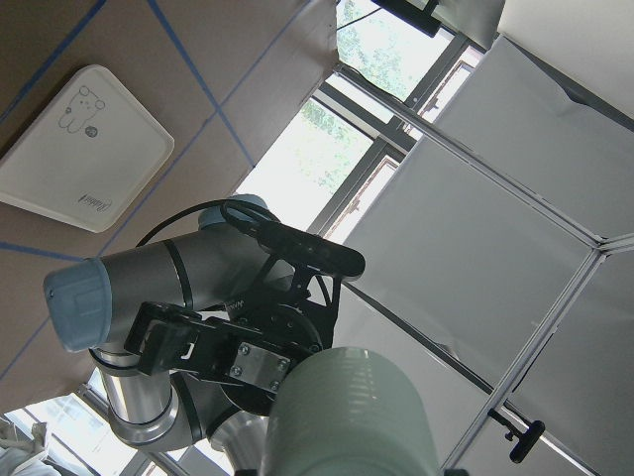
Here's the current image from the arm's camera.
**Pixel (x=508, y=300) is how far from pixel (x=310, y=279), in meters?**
2.137 m

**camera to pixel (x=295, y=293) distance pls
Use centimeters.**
36.3 cm

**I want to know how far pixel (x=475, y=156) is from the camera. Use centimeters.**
126.8 cm

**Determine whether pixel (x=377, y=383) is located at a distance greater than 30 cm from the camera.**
no

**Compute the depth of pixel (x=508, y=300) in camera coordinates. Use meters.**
2.264 m

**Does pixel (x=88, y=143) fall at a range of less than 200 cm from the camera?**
yes

